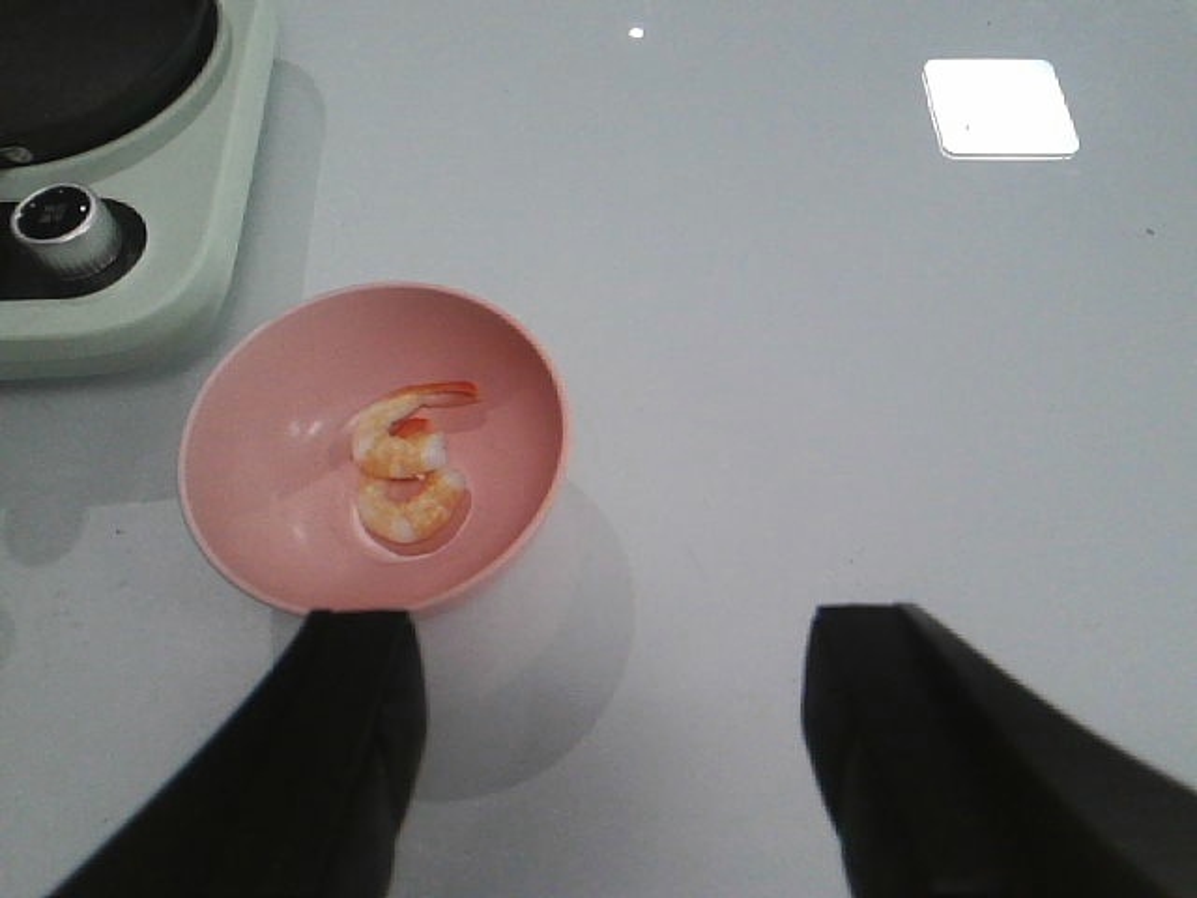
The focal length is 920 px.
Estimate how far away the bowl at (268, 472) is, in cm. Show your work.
Actual span: about 13.2 cm
Edges: (179, 452), (566, 441)
Span in pixels = sqrt((566 - 179)^2 + (452 - 441)^2) = 387 px
Depth = focal length * actual span / span in pixels = 920 * 13.2 / 387 = 31.4 cm
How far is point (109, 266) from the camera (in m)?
0.358
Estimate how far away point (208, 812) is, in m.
0.077
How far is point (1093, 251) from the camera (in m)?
0.437
